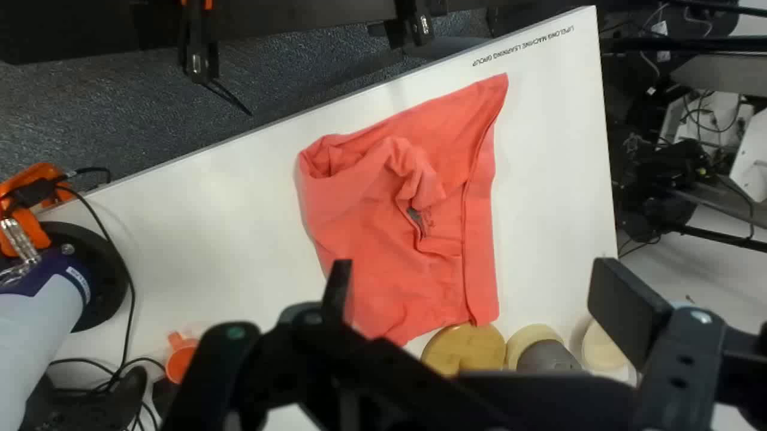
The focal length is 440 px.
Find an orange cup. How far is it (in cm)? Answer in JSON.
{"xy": [182, 345], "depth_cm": 63.9}
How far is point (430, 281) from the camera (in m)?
0.72
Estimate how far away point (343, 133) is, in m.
0.60
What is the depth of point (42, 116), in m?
1.17
